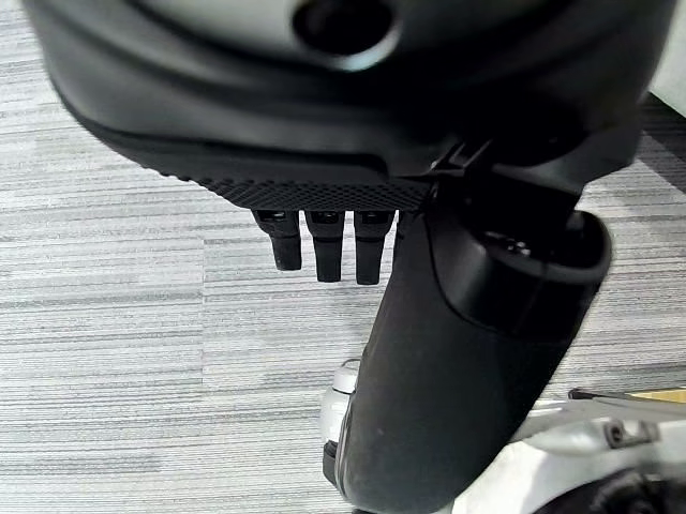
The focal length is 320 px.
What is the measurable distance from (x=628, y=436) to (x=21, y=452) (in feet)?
2.63

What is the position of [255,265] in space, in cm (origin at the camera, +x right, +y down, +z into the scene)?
(-17.3, -0.8, 54.9)

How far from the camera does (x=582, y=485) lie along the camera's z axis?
13.7cm

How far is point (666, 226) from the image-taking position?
0.56 m

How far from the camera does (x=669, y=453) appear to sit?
14.2 cm

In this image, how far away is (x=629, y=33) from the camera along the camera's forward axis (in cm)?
4.3

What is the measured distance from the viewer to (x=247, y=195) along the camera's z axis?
0.264 ft

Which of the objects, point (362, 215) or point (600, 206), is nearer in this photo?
point (362, 215)

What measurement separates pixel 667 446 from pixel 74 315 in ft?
2.41

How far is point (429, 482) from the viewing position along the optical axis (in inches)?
3.02

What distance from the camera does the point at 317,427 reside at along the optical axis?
1.700 feet

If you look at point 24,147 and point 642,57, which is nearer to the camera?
point 642,57

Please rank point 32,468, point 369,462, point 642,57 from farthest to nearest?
point 32,468
point 369,462
point 642,57

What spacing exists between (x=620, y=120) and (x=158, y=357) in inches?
24.77

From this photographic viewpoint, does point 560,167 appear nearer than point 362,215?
Yes

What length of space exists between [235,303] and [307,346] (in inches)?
5.53

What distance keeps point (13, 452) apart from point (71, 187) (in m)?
0.46

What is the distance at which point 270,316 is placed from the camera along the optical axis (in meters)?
0.54

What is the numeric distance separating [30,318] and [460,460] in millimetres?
746

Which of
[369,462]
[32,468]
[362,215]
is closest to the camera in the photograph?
[369,462]

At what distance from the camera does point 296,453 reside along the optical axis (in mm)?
514

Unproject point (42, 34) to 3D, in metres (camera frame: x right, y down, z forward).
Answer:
(-0.045, -0.033, 0.044)

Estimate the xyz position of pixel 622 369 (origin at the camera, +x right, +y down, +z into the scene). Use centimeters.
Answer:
(43.3, 16.4, 52.5)
